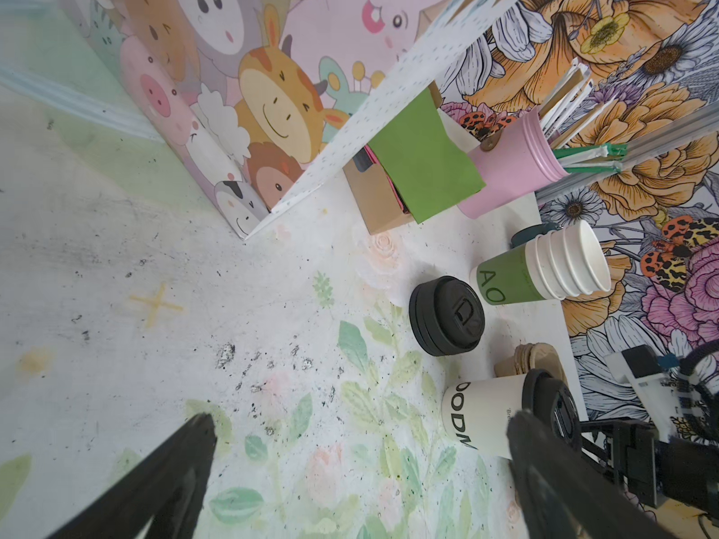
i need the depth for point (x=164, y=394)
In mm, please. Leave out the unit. 207
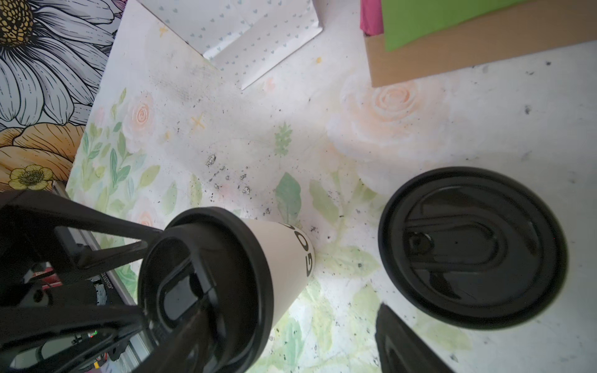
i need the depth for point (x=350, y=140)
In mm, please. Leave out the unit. 197
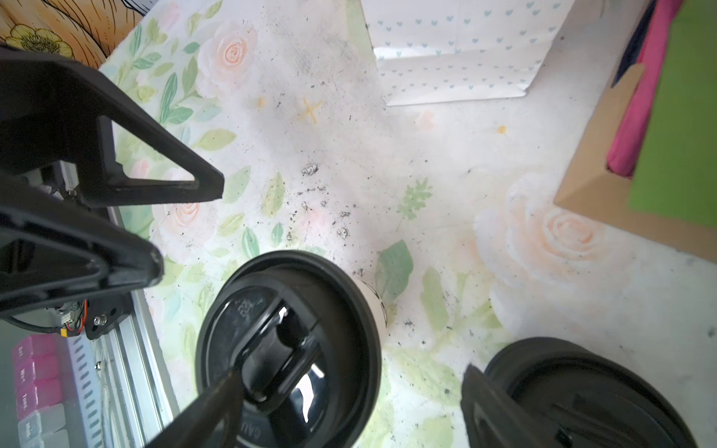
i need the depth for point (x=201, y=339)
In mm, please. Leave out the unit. 112
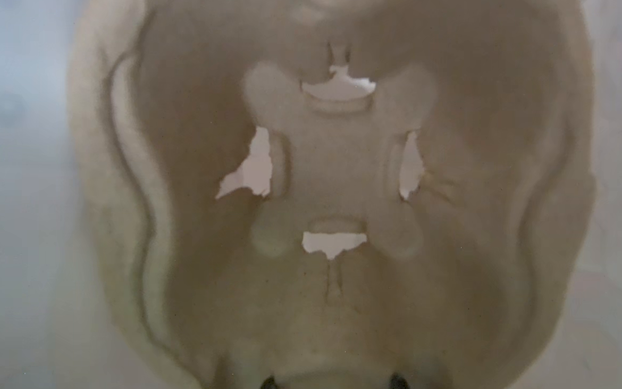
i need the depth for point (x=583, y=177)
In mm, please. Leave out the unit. 76
